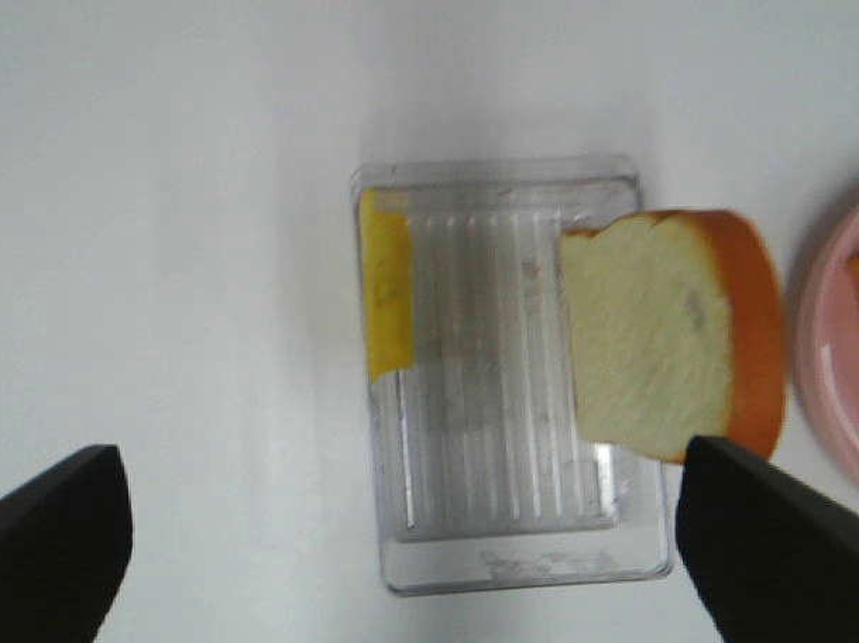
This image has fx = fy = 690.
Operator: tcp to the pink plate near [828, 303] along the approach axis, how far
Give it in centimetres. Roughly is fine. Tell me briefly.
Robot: Looks like 24 cm.
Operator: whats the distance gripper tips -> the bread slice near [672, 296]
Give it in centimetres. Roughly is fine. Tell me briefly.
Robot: My estimate: 18 cm.
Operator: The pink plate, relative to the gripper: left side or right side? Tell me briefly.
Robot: Pretty sure it's right.
